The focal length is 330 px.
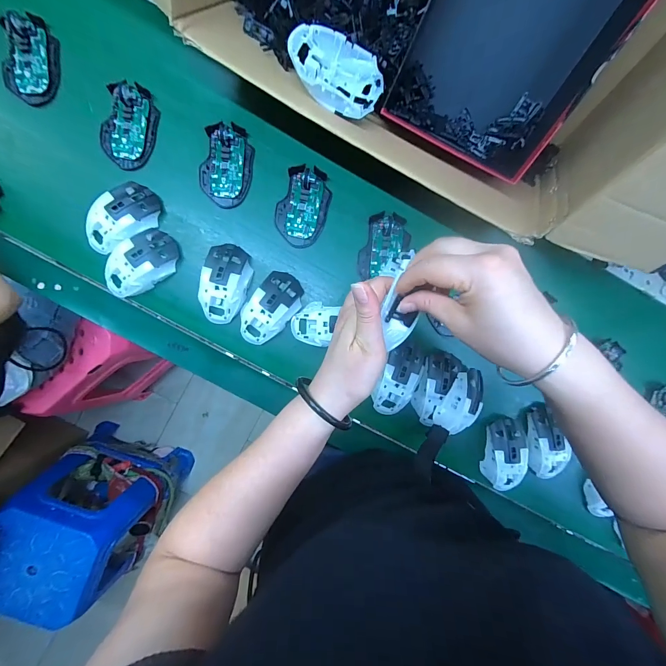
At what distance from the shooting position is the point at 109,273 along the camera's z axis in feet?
1.534

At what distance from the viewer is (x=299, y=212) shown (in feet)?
1.606

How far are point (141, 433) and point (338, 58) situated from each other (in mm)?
1364

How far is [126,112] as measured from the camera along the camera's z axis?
0.467m

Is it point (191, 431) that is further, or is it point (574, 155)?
point (191, 431)

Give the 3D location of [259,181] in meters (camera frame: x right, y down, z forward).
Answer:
(-0.110, -0.228, 0.492)

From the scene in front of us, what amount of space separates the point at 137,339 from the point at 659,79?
72.2 centimetres

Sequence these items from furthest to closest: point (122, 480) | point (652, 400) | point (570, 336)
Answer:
point (122, 480) > point (652, 400) > point (570, 336)

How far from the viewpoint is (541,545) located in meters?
0.529

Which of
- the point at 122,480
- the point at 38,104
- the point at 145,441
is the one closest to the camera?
the point at 38,104

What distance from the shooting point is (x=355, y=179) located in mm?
498

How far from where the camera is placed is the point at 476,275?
0.667ft

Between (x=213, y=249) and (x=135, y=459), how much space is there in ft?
3.255

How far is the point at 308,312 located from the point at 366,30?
0.355 m

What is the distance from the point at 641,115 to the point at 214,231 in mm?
538

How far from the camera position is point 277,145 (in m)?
0.489

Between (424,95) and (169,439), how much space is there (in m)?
1.351

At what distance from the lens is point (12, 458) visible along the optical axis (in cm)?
90.6

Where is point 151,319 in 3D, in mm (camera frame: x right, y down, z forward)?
(-275, -21, 493)

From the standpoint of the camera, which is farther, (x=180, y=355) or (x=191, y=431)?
(x=191, y=431)

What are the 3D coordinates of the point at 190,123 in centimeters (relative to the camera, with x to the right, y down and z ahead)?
(-21.0, -30.8, 48.1)

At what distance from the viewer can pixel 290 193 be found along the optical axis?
19.26 inches
